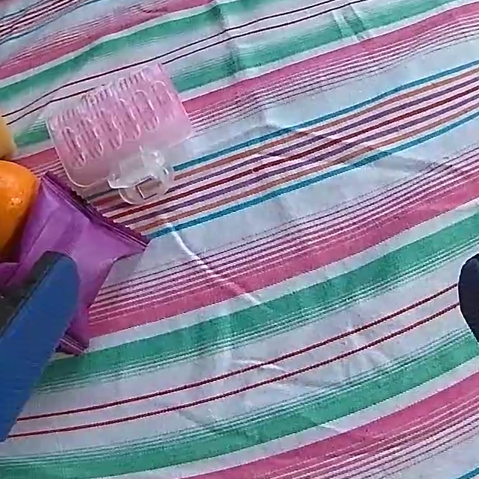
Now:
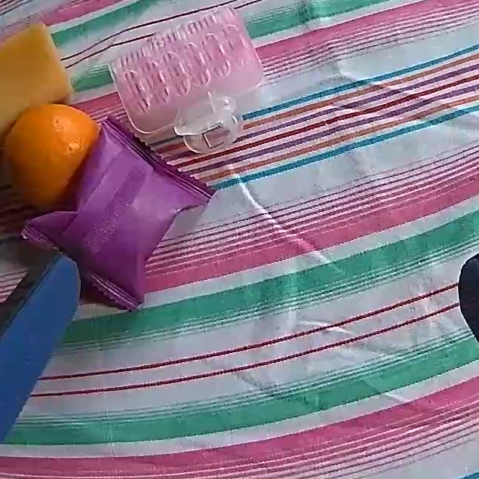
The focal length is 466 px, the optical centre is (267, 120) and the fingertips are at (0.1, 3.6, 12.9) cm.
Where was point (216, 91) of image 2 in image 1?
[146, 145]
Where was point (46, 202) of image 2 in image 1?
out of view
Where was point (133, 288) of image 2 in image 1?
[78, 334]
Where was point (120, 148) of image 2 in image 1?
[58, 202]
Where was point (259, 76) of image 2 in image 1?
[188, 129]
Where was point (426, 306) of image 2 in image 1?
[356, 341]
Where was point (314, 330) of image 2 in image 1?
[249, 367]
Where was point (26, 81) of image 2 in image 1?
out of view
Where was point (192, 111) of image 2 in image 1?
[125, 164]
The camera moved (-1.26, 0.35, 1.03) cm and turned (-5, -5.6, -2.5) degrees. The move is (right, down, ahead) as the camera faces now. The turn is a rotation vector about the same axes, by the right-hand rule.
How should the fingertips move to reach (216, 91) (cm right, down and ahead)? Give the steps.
Same point in image 1: (146, 145)
Lens distortion: too large to triangulate
Depth by eye ~ 20.4 cm
Right of the camera = (x - centre x) * depth / focal length = (216 - 267) * 20.4 / 466 = -2.2 cm
Down from the camera = (y - centre y) * depth / focal length = (91 - 120) * 20.4 / 466 = -1.3 cm
From the fingertips = (right, down, depth) - fingertips = (-2.2, -1.3, 20.4) - (0.1, 3.6, 12.9) = (-2.3, -4.9, 7.5) cm
Between the fingers? no
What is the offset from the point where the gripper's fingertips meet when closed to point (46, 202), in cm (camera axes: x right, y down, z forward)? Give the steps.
Same point in image 1: out of view, so can't triangulate
Depth by eye ~ 18.4 cm
Right of the camera ~ -9.6 cm
Down from the camera ~ 3.6 cm
From the fingertips = (right, down, depth) - fingertips = (-9.6, 3.6, 18.4) - (0.1, 3.6, 12.9) = (-9.7, 0.0, 5.5) cm
Between the fingers? no
